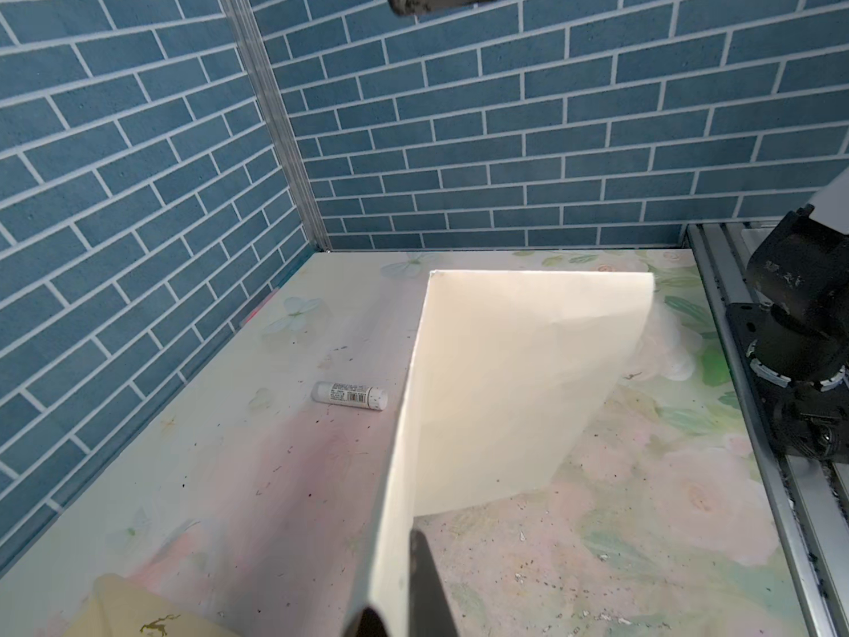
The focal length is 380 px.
Question: Looking down from my wrist, is the glue stick off to my left? (yes/no)
Answer: Yes

Question: How far does the TCP still need to travel forward to reach the level of the glue stick? (Unit: meters) A rough figure will do.
Answer: 0.34

